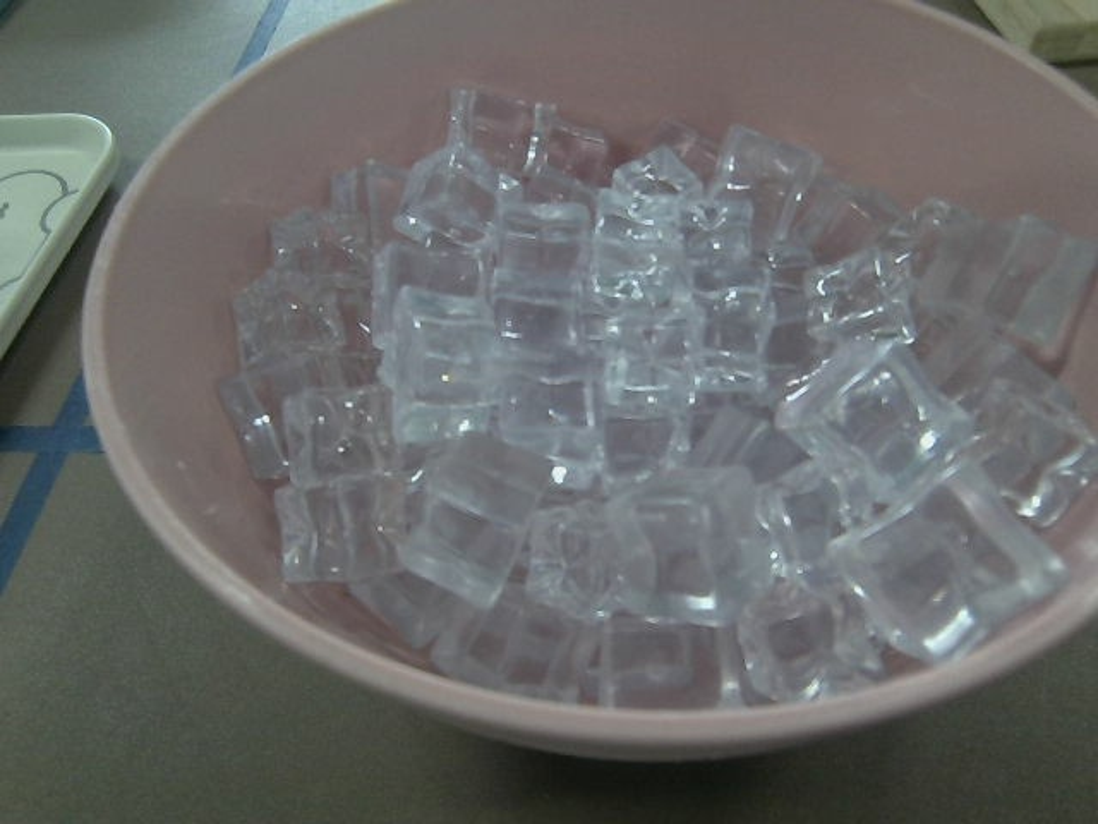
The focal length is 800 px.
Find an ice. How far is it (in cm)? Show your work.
Position in the image: (688, 531)
Endpoints: (679, 471), (702, 624)
Size in the image = √((702 - 679)² + (624 - 471)²) = 155 px
Actual size ≈ 2.8 cm
Depth = focal length × actual size / size in the image = 800 × 2.8 / 155 = 14.5 cm
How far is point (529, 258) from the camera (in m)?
0.188
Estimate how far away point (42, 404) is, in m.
0.255
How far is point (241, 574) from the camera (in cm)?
11.1
